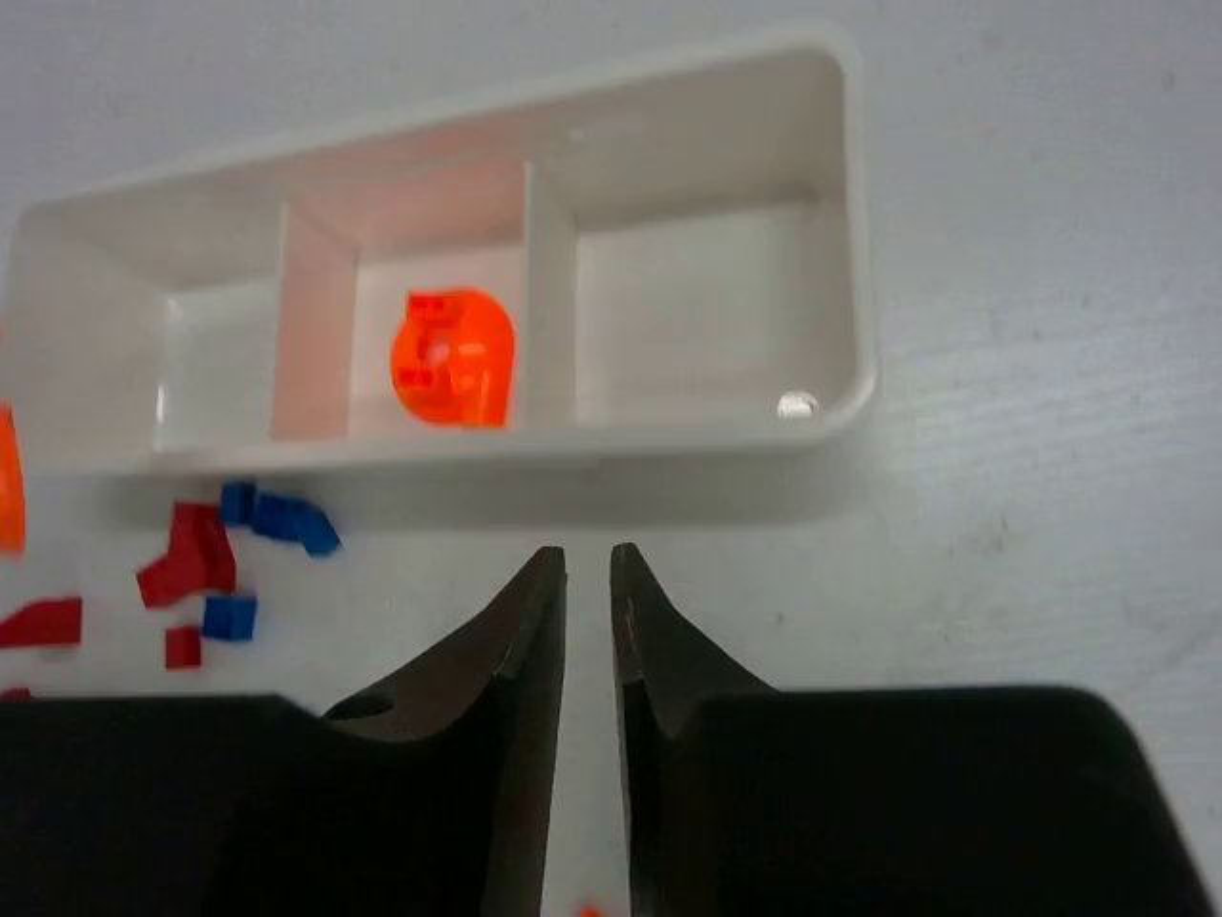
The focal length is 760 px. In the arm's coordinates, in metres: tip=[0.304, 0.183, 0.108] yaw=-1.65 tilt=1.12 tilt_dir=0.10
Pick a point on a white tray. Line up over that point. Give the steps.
White tray: pixel (659, 214)
Where the gripper would land: (692, 583)
Gap right in the image: about -0.004 m
Gap up in the image: about 0.114 m
Image right, in the arm's axes = (cos(yaw), sin(yaw)) = (cos(-1.65), sin(-1.65)) = (-0.079, -0.997)
Image up, in the arm's axes = (-sin(yaw), cos(yaw)) = (0.997, -0.079)
Move = gap right * image right + gap up * image up = -0.004 * (-0.079, -0.997) + 0.114 * (0.997, -0.079) = (0.114, -0.005) m
Target = tip + move = (0.304, 0.183) + (0.114, -0.005) = (0.418, 0.178) m
Length of the move = sqrt(0.114^2 + (-0.005)^2) = 0.114 m
Lined up to begin with (within 0.02 m)? 0.114 >= 0.02, so no
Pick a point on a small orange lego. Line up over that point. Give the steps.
Small orange lego: pixel (451, 354)
Where the gripper would land: (692, 583)
Gap right in the image: about -0.069 m
Gap up in the image: about 0.072 m
Image right, in the arm's axes = (cos(yaw), sin(yaw)) = (cos(-1.65), sin(-1.65)) = (-0.079, -0.997)
Image up, in the arm's axes = (-sin(yaw), cos(yaw)) = (0.997, -0.079)
Move = gap right * image right + gap up * image up = -0.069 * (-0.079, -0.997) + 0.072 * (0.997, -0.079) = (0.077, 0.063) m
Target = tip + move = (0.304, 0.183) + (0.077, 0.063) = (0.381, 0.246) m
Length of the move = sqrt(0.077^2 + 0.063^2) = 0.099 m
Lined up to begin with (within 0.02 m)? 0.099 >= 0.02, so no
